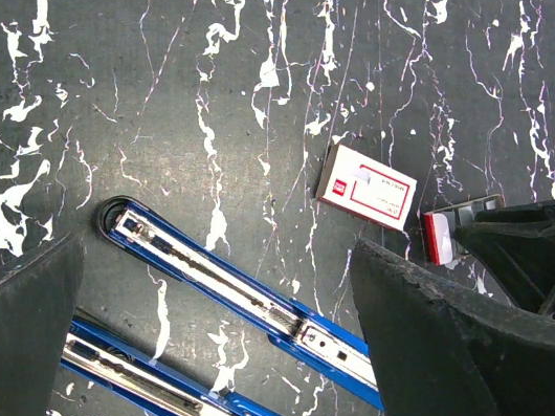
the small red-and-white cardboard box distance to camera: 312 mm
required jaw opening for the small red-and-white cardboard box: 40 mm
